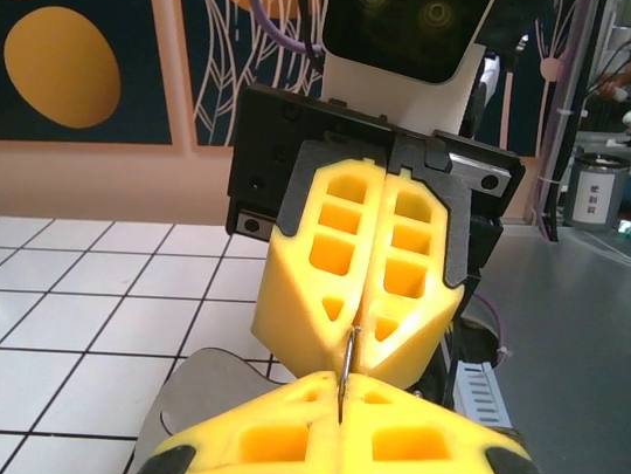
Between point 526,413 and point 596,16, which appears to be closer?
point 526,413

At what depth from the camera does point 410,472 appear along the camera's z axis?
0.059 meters

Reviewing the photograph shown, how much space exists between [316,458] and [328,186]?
0.080 metres

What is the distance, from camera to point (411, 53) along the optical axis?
13.3cm

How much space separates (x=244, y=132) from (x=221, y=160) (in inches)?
24.95

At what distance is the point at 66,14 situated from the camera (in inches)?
26.58

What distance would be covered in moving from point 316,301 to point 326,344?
10 mm

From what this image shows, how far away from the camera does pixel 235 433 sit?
70 mm

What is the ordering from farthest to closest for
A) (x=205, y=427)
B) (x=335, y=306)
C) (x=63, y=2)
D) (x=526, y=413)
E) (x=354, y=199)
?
(x=63, y=2), (x=526, y=413), (x=354, y=199), (x=335, y=306), (x=205, y=427)

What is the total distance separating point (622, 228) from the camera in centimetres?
72.5

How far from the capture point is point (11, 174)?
0.806 meters

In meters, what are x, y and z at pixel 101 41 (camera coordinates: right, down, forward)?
(-0.321, -0.292, 0.691)

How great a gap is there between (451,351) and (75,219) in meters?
0.623

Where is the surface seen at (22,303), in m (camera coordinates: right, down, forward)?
(-0.358, 0.081, 0.574)

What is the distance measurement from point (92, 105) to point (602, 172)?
801 mm

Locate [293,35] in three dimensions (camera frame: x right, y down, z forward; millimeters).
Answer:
(-31, -292, 665)

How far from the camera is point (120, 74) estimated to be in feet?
2.338

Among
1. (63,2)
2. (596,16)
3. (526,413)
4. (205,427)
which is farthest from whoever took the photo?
(63,2)

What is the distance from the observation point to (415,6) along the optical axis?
0.401ft

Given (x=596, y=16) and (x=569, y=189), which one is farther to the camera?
(x=569, y=189)

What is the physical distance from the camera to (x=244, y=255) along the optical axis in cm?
67.0

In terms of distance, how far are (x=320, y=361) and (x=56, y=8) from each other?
2.537 feet

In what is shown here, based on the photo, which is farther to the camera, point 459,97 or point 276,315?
point 459,97
